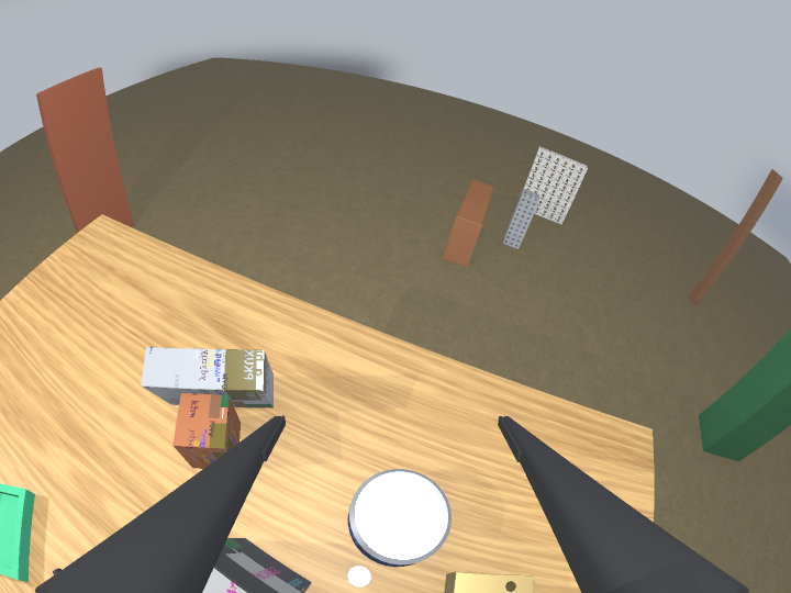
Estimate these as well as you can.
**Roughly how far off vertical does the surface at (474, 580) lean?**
90 degrees.

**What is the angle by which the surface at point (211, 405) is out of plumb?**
90 degrees.

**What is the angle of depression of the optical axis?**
45 degrees.

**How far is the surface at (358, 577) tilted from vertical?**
90 degrees.

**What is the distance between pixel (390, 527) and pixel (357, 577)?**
2 inches.

